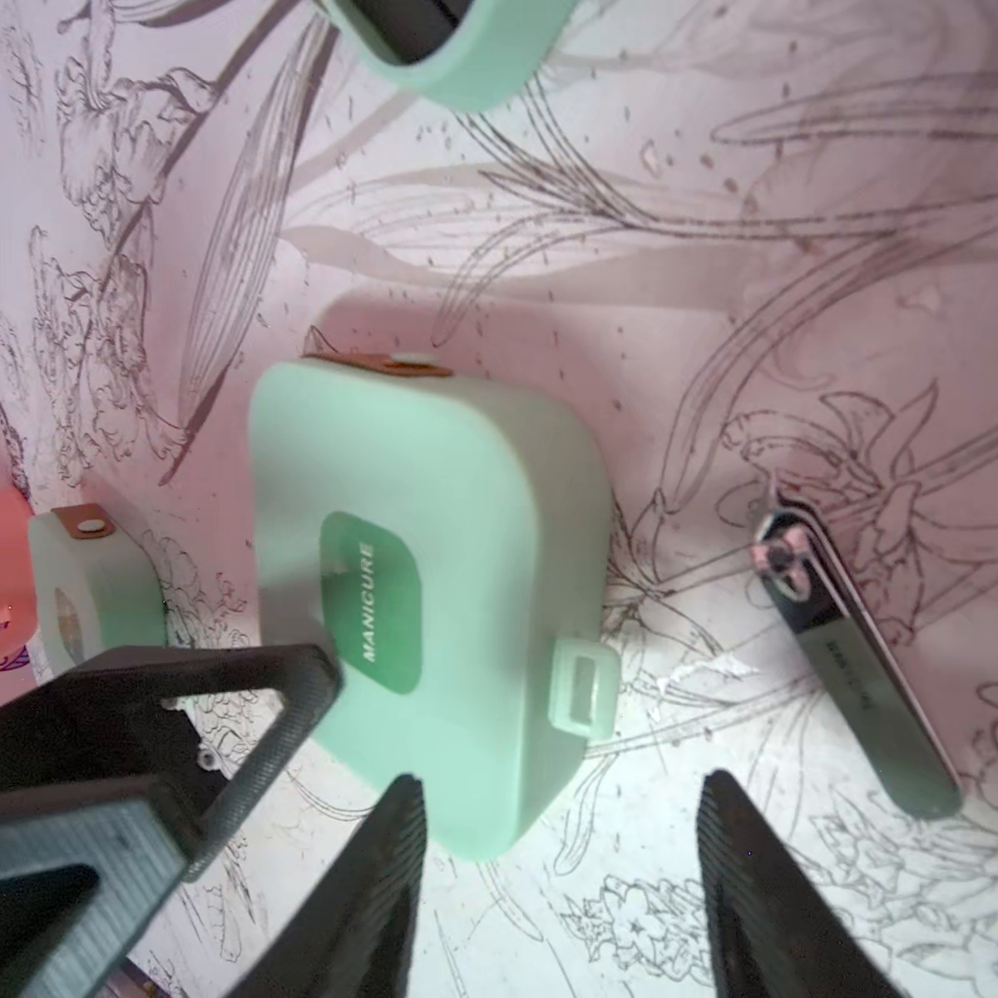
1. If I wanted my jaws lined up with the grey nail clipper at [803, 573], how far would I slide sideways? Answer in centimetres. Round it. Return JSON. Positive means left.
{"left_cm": -4}
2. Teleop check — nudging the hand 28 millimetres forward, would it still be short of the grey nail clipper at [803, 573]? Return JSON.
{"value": false}
